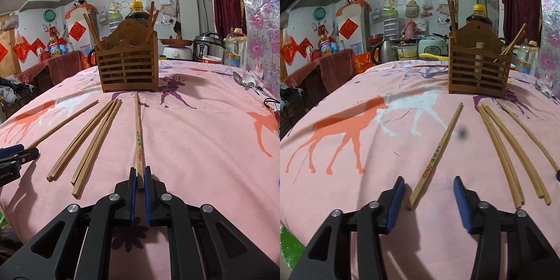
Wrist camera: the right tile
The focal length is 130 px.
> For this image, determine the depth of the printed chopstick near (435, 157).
14.8 cm
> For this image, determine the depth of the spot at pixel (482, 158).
14.3 cm
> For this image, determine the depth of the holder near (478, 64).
23.7 cm
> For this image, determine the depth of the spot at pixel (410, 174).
13.3 cm
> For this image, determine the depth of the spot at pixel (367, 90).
33.0 cm
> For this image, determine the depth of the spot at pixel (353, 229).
6.1 cm
